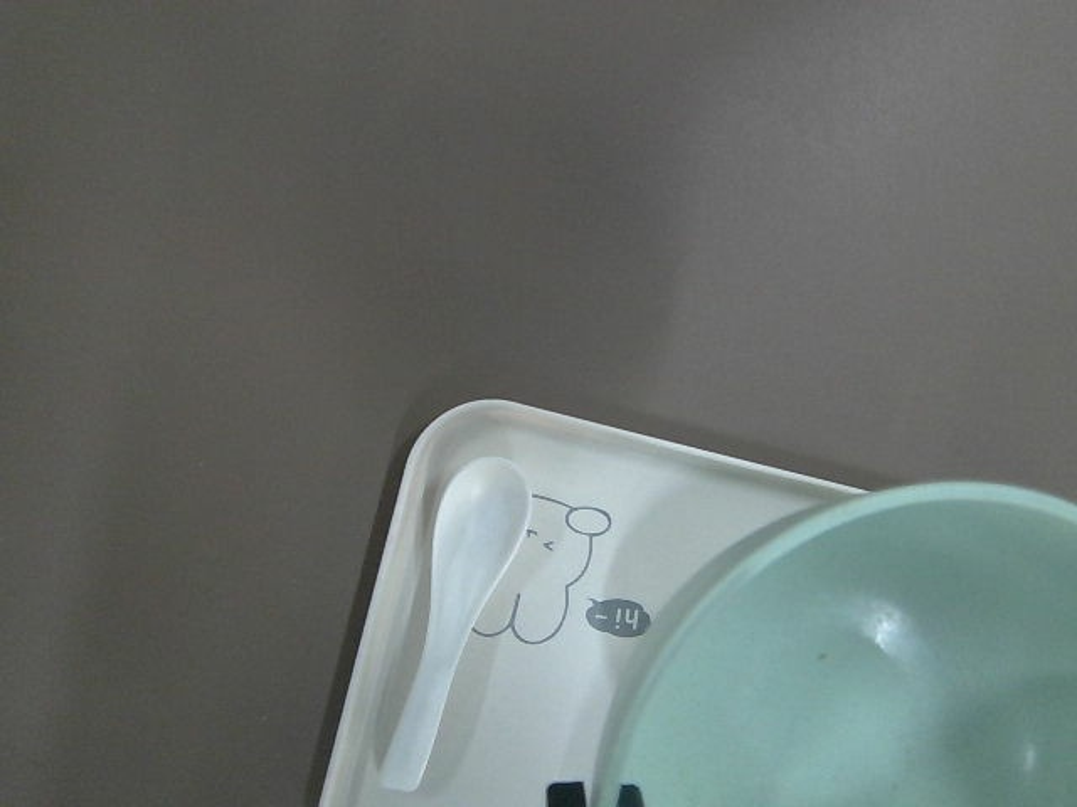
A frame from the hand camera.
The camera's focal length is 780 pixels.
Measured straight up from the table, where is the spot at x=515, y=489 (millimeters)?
21
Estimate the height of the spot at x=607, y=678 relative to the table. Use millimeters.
0
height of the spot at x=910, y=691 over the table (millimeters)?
145
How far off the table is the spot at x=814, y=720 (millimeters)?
143
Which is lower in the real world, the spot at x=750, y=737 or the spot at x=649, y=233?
spot at x=649, y=233
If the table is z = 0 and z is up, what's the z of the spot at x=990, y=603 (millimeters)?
153
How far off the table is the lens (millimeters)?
321
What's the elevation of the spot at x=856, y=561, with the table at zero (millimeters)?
147
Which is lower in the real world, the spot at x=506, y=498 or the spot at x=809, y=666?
spot at x=506, y=498
